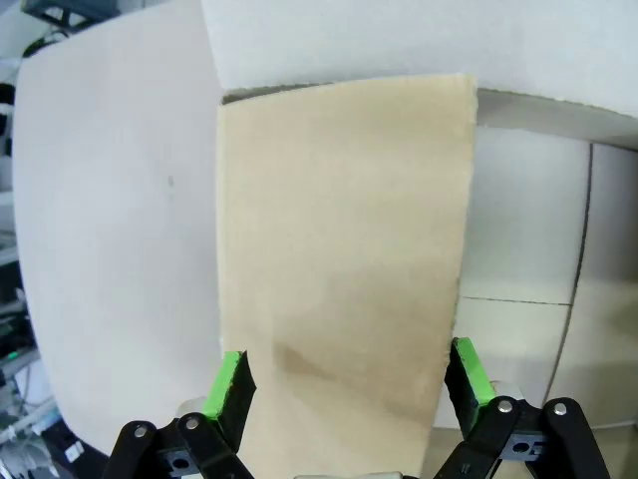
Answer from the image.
The spot at (551, 183): less than 100 mm from camera?
Answer: No.
Depth reading at the spot at (557, 240)? Use a full sentence.
Answer: In this image, the depth of the spot at (557, 240) is roughly 222 mm.
In terms of distance from the camera, does the spot at (32, 148) exceed the spot at (448, 64)?
Answer: Yes.
Which sits further from the lens, the spot at (227, 56) or the spot at (109, 454)? Use a full sentence.
Answer: Between the spot at (109, 454) and the spot at (227, 56), the one lying at greater depth is the spot at (109, 454).
What distance separates the spot at (557, 240) from the spot at (109, 454)? Use a full sentence.
Answer: From the spot at (557, 240) to the spot at (109, 454) it is 648 mm.
Give me the depth of the spot at (93, 329). Use a full sentence.
Answer: The spot at (93, 329) has a depth from the camera of 375 mm.
